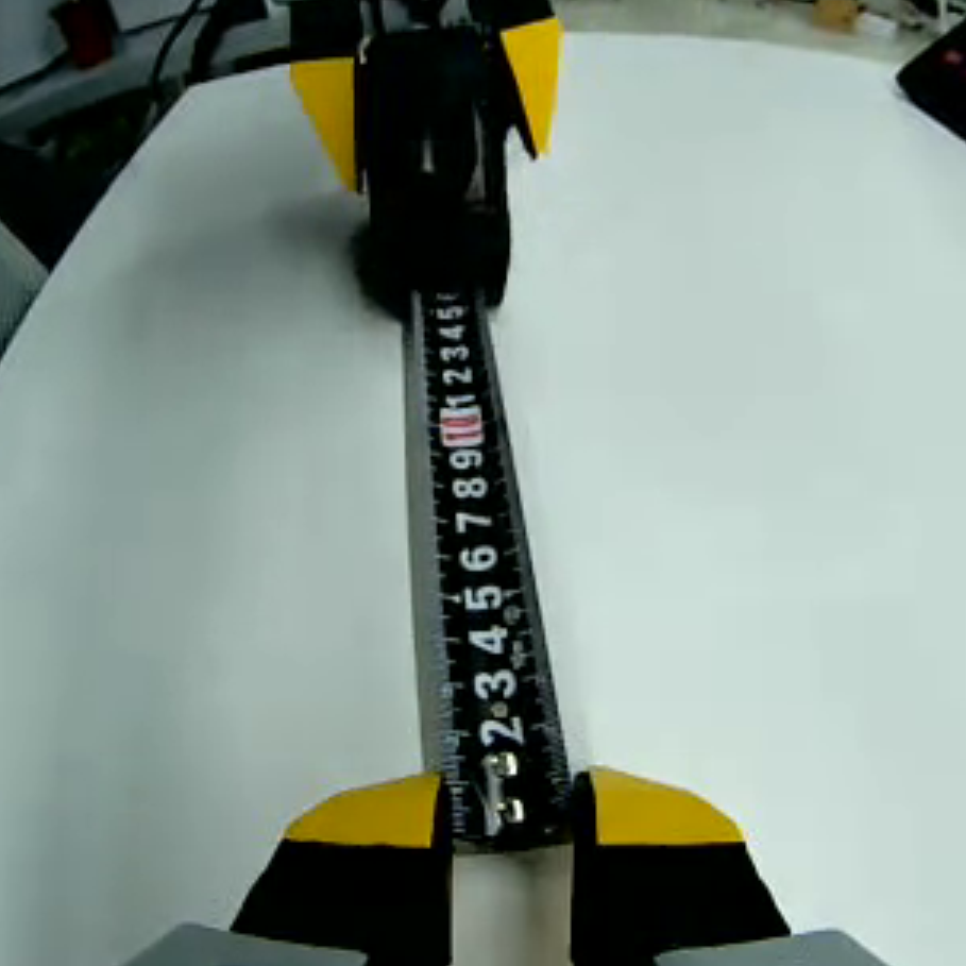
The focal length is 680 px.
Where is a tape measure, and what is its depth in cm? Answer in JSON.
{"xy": [489, 699], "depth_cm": 12.8}
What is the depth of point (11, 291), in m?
0.258
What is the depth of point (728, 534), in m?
0.167
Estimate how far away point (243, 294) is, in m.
0.245
